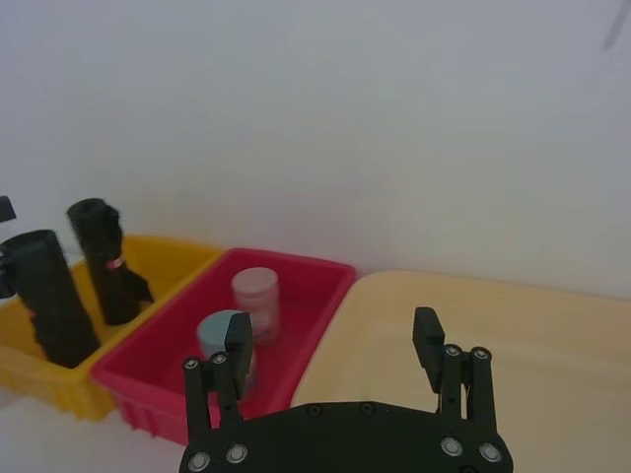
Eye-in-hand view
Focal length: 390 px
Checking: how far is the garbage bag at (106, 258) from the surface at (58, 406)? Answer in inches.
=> 6.4 inches.
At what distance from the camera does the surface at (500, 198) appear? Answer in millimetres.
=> 386 millimetres.
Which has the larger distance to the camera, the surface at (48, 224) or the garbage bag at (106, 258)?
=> The surface at (48, 224).
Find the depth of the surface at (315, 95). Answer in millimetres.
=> 410 millimetres.
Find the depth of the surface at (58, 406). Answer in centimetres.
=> 37.5 centimetres.
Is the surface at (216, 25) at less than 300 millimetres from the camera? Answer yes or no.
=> No.
